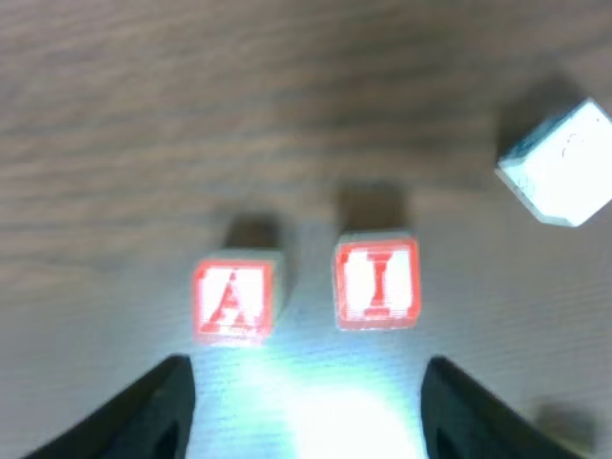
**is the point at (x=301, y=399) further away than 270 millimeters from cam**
no

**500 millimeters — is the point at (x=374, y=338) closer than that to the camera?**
yes

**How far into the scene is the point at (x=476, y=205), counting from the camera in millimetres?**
177 millimeters

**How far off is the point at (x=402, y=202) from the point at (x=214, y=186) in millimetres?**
84 millimeters

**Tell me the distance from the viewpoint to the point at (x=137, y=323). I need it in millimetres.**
198 millimeters

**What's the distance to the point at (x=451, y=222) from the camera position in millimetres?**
179 millimeters

